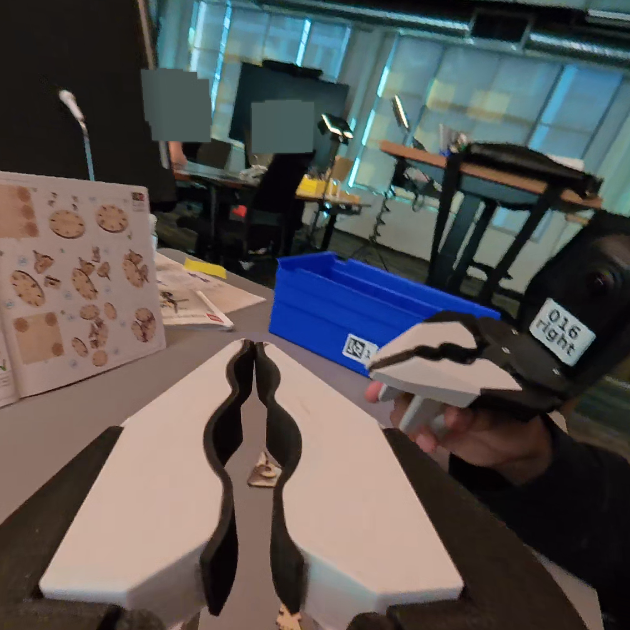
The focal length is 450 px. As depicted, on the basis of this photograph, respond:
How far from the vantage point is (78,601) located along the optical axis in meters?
0.05

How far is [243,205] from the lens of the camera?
3.21m

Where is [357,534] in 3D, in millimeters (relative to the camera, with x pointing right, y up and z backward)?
(6, -36, -69)

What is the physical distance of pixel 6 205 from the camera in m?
0.33

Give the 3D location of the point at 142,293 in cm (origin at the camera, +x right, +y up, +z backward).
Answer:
(-18.4, 1.9, -45.8)

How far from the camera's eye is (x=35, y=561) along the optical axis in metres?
0.06

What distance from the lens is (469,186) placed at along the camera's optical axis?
1.79m

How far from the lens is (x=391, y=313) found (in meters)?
0.56

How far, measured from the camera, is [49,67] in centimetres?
38.7

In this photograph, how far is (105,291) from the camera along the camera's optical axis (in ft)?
1.35

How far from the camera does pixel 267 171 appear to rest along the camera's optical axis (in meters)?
2.41

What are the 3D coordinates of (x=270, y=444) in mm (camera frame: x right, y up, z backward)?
(-12, -34, -109)
